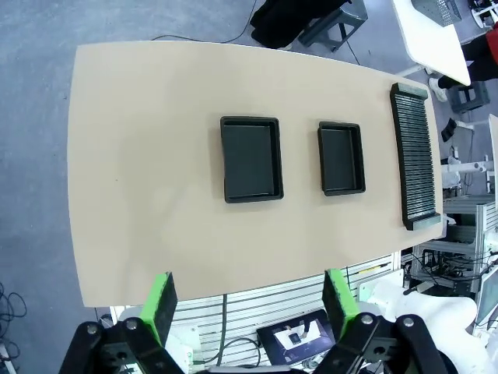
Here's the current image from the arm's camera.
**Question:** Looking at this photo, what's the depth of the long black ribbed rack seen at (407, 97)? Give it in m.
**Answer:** 0.818 m

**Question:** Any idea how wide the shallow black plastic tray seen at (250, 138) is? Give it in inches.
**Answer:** 5.1 in

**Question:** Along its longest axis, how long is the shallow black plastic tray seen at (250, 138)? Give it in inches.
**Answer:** 7.4 in

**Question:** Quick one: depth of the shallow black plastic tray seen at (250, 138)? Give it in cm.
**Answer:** 64.5 cm

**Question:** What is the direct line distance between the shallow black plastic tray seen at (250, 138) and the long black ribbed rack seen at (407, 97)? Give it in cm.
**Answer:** 59.8 cm

